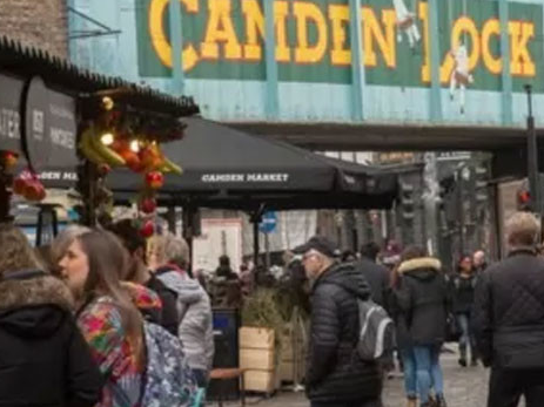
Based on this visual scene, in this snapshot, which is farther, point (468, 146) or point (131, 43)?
point (468, 146)

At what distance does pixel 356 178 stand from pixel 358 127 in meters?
10.8

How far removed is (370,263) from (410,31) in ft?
39.6

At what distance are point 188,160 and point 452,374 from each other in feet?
25.6

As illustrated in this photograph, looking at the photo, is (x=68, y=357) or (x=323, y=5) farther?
(x=323, y=5)

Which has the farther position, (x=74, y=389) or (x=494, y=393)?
(x=494, y=393)

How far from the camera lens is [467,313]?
24040 millimetres

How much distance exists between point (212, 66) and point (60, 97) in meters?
17.0

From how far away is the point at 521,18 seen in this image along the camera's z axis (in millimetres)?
29979

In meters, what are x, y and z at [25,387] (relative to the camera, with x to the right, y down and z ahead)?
(-0.88, 0.66, 6.29)

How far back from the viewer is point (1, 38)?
706 centimetres

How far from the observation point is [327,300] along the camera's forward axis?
1025cm

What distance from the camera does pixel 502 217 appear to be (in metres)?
47.1

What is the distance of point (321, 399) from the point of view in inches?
413

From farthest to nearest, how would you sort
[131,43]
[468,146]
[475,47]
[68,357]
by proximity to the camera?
[468,146], [475,47], [131,43], [68,357]

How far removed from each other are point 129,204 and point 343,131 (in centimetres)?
1248

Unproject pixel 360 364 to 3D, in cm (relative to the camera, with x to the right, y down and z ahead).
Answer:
(52, 95, 1041)

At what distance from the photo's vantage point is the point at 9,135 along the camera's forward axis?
24.7ft

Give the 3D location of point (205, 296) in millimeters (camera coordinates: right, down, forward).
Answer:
(-395, 547, 10378)

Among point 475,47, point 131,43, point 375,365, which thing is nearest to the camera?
point 375,365

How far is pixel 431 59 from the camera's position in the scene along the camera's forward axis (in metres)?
28.5

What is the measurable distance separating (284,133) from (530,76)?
4521mm

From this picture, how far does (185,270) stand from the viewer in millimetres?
10608
